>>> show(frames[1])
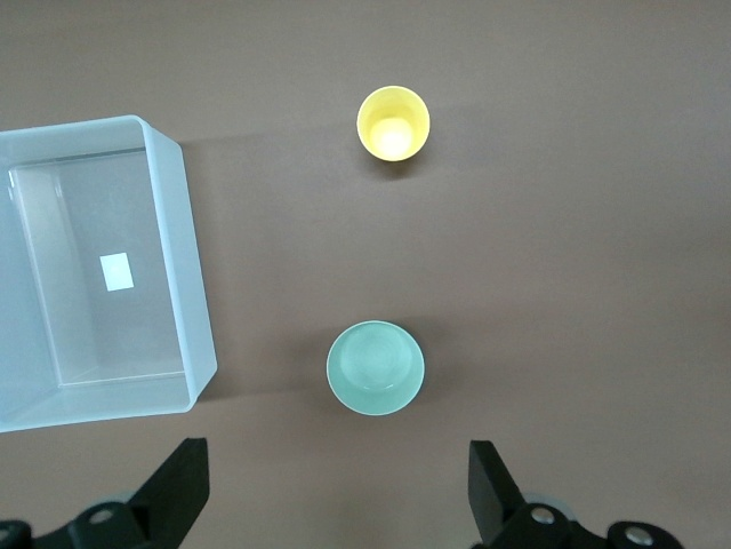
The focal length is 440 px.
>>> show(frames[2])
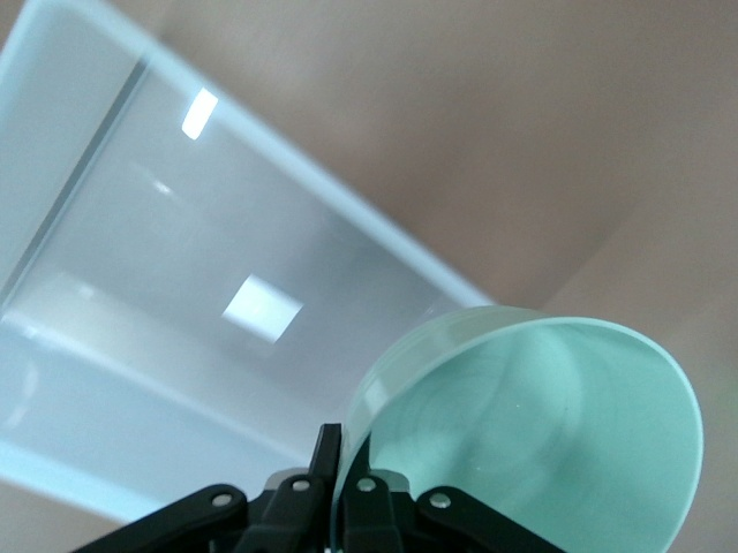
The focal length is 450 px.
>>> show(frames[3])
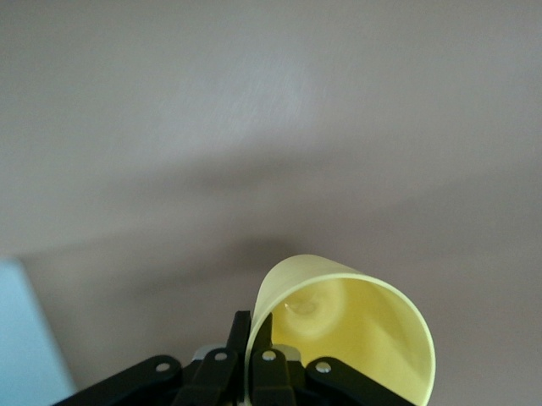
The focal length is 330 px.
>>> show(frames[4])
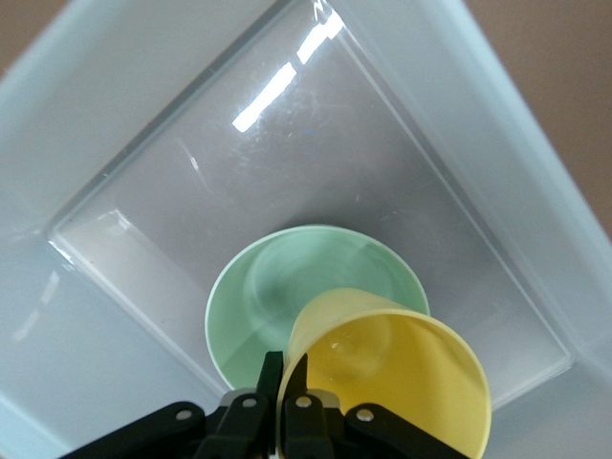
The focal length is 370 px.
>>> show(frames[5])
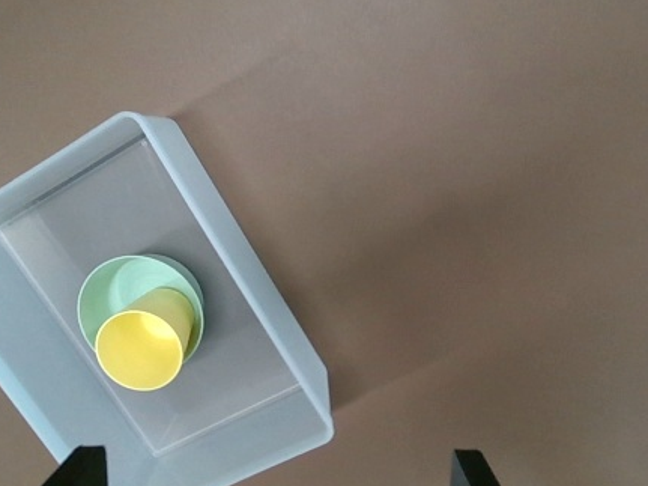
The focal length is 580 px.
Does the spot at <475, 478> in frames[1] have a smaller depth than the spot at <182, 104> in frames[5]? Yes
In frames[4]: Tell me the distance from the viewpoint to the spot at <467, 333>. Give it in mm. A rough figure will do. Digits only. 250
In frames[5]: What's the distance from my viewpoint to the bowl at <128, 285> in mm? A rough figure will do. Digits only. 585
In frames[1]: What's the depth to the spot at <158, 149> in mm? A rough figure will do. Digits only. 480
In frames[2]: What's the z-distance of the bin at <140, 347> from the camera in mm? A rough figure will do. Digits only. 339
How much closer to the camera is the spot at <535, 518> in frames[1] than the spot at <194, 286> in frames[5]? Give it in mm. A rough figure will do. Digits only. 468
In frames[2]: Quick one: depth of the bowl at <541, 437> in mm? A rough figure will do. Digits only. 195
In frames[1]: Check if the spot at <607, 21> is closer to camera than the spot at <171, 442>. Yes
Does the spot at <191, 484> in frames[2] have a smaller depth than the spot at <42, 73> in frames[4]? No
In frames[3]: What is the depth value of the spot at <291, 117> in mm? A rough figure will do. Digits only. 263
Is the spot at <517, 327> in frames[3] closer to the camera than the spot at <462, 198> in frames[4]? No
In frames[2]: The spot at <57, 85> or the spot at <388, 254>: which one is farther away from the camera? spot at <388, 254>
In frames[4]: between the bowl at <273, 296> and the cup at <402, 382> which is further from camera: bowl
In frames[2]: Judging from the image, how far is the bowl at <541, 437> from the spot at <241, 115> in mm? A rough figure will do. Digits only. 253
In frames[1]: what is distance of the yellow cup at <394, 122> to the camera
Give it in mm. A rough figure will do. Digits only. 539
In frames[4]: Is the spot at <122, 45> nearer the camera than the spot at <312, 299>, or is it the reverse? spot at <122, 45>
